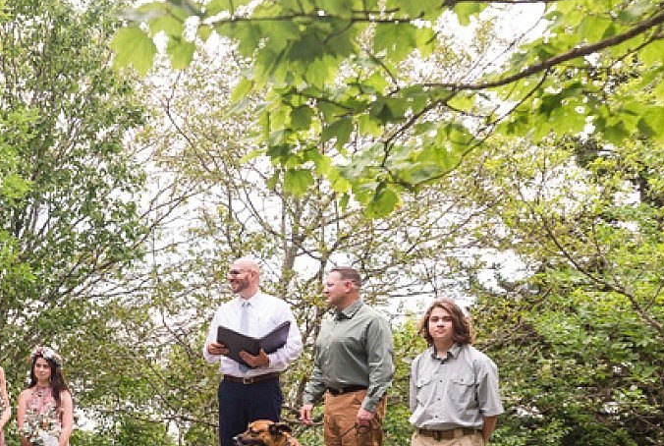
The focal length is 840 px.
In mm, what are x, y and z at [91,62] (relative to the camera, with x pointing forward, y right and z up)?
(13131, -3794, 2539)

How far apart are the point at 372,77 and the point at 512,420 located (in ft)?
30.8

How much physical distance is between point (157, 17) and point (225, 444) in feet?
15.9

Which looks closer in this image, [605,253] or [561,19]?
[561,19]

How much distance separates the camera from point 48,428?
6919 millimetres

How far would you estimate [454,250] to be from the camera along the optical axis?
12845 mm

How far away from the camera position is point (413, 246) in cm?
1272

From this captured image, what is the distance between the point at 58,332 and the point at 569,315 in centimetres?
714

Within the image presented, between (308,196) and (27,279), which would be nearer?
(27,279)

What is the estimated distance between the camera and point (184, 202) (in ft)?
45.1

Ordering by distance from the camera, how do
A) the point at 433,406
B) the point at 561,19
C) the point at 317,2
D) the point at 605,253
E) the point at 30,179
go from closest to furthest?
the point at 317,2
the point at 561,19
the point at 433,406
the point at 605,253
the point at 30,179

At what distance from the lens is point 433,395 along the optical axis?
226 inches

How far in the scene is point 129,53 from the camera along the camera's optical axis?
2617mm

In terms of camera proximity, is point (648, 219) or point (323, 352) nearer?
point (323, 352)

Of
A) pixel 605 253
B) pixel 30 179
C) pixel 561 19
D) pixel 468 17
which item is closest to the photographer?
pixel 468 17

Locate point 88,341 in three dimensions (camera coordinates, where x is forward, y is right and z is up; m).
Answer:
(12.62, -3.79, -1.84)

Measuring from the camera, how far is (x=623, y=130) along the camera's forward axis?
12.6ft

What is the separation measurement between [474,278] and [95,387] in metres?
5.98

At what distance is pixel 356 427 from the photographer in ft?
20.0

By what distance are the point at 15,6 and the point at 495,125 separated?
447 inches

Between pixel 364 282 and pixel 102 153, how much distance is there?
179 inches

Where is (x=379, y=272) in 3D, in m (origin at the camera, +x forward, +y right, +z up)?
(12.73, 0.66, -0.75)

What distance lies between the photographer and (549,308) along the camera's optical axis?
40.6 ft
